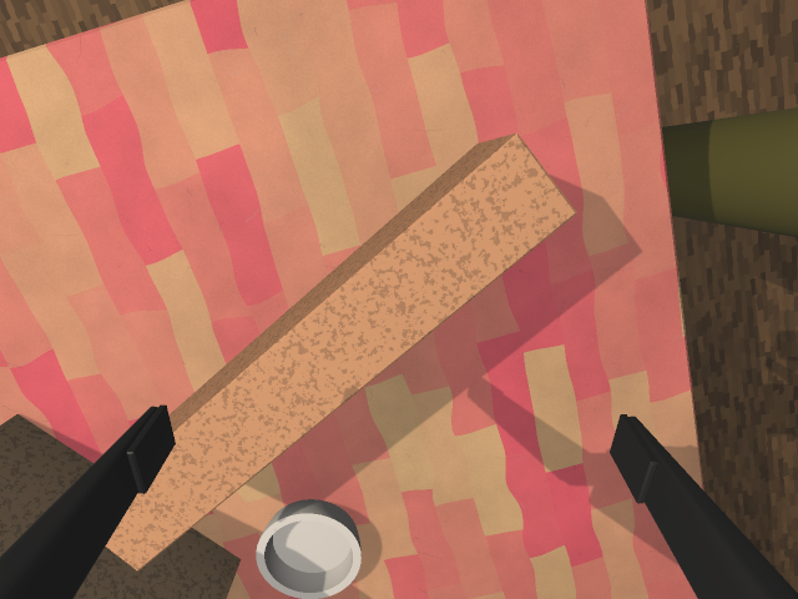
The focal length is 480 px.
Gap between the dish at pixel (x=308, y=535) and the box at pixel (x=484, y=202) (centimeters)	4.6
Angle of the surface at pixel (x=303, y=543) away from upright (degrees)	90
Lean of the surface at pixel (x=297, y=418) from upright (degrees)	90
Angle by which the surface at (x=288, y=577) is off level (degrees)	81
